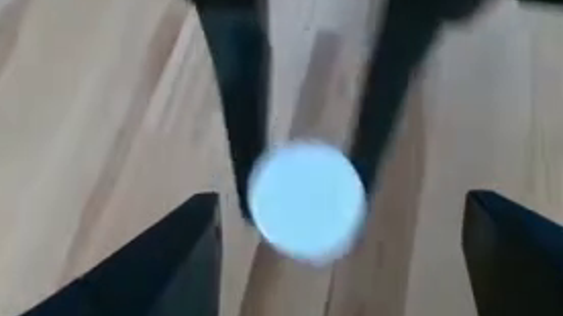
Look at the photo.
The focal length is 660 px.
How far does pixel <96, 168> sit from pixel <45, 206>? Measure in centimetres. 3.5 cm
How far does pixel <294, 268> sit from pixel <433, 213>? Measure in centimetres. 9.3 cm
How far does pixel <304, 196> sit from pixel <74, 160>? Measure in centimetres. 27.7 cm
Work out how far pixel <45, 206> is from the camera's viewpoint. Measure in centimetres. 37.4 cm
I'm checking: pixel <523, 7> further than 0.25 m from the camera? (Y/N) Y
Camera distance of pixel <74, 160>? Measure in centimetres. 38.9 cm
